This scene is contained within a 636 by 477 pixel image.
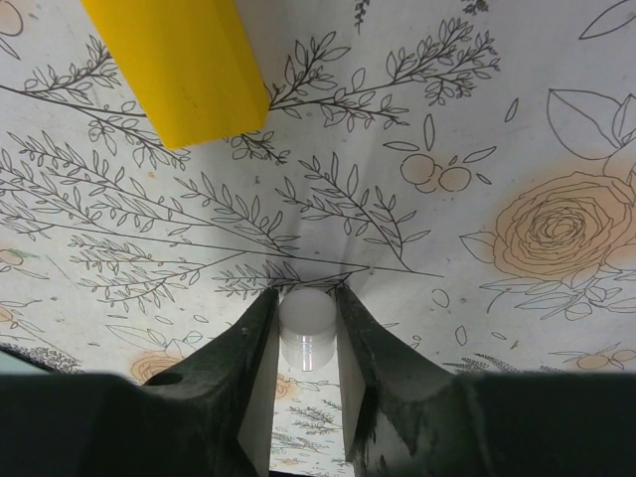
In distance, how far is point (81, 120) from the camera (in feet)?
0.356

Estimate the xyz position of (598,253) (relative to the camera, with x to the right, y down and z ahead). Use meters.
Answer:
(0.084, 0.005, 0.129)

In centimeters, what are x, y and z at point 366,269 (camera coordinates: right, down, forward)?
(1.6, 1.0, 14.1)

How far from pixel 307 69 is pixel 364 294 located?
0.080 metres

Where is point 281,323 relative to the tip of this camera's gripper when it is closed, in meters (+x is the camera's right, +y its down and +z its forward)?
(-0.008, 0.008, -0.007)

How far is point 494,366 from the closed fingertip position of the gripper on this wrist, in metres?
0.086

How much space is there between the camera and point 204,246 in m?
0.138

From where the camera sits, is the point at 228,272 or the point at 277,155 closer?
the point at 277,155

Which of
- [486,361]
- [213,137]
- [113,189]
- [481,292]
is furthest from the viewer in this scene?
[486,361]

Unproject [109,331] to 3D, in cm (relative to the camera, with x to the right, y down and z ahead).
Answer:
(-8.6, 3.9, 17.5)

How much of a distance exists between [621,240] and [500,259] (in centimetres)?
3.3

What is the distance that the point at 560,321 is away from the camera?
0.502 ft

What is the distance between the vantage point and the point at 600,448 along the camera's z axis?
30mm

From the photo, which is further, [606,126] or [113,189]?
[113,189]

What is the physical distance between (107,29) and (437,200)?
8.8cm

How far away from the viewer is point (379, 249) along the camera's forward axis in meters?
0.134

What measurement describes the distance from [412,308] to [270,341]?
0.073m

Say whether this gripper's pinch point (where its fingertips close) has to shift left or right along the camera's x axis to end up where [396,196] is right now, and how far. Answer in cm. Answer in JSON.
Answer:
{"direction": "right", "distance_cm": 2.5}

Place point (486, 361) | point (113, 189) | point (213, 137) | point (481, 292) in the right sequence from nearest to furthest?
1. point (213, 137)
2. point (113, 189)
3. point (481, 292)
4. point (486, 361)

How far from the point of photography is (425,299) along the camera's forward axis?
14.9 centimetres

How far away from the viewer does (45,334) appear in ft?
0.591

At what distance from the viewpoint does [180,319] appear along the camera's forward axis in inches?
6.54

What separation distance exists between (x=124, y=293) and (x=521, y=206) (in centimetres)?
13.6

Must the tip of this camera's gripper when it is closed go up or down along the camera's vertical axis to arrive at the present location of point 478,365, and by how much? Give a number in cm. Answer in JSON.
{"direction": "down", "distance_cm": 3.2}

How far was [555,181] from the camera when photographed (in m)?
0.113

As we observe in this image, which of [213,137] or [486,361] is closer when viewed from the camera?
[213,137]

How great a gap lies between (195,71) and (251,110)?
0.044ft
